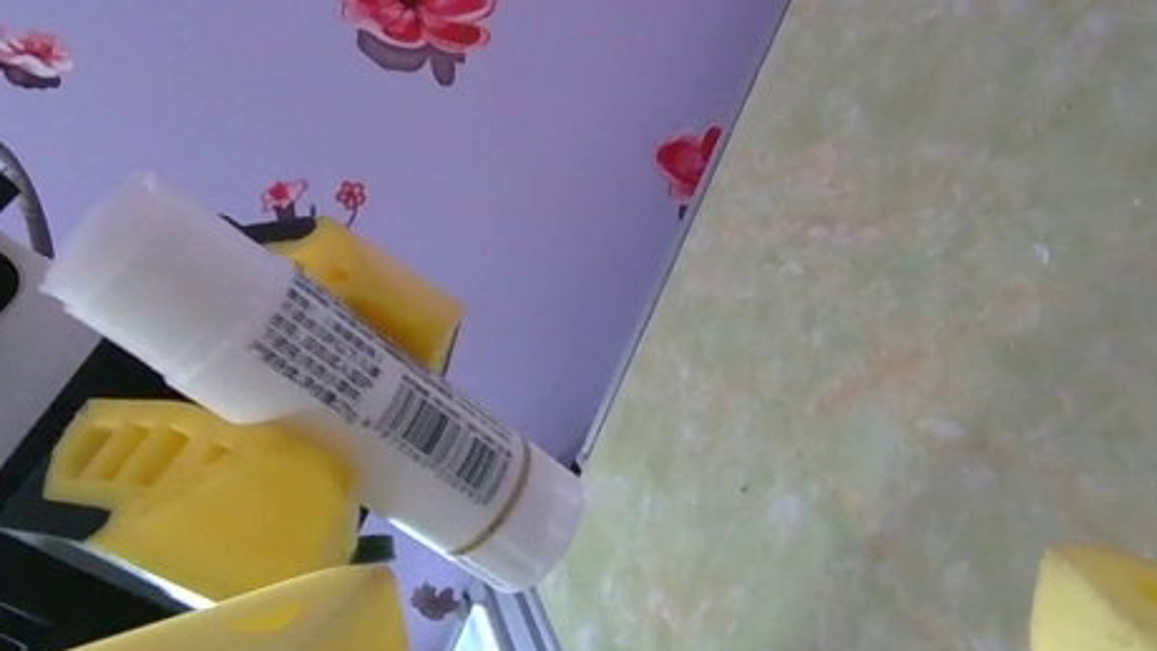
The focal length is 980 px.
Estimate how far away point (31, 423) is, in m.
0.19
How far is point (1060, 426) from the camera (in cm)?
37.7
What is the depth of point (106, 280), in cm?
13.5
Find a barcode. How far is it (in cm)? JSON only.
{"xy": [466, 461], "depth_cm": 16.4}
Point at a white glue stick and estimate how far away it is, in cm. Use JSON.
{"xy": [152, 272], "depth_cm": 13.7}
